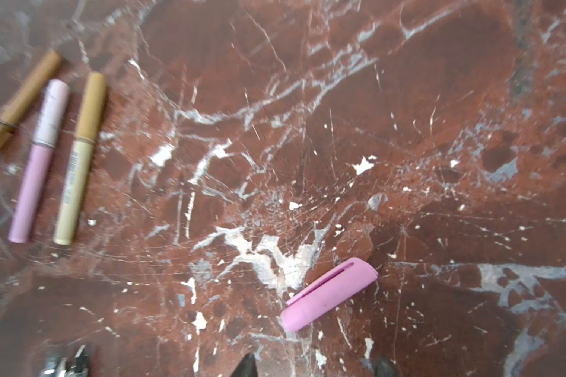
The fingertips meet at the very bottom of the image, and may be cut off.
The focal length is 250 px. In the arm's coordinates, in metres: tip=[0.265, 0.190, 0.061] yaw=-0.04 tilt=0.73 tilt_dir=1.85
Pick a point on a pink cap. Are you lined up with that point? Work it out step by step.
Pink cap: at (328, 295)
Going straight down, the gripper lands at: (333, 336)
Error right in the picture ≈ -0.001 m
Error up in the picture ≈ 0.022 m
Picture right, in the arm's axes = (cos(yaw), sin(yaw)) = (cos(-0.04), sin(-0.04)) = (0.999, -0.040)
Picture up, in the arm's axes = (-sin(yaw), cos(yaw)) = (0.040, 0.999)
Move = error right × picture right + error up × picture up = -0.001 × (0.999, -0.040) + 0.022 × (0.040, 0.999) = (0.000, 0.022) m
Target = tip + move = (0.265, 0.190) + (0.000, 0.022) = (0.265, 0.212) m
Distance to move = √(0.000² + 0.022²) = 0.022 m
Lined up (within 0.02 m)? 0.022 ≥ 0.02, so no
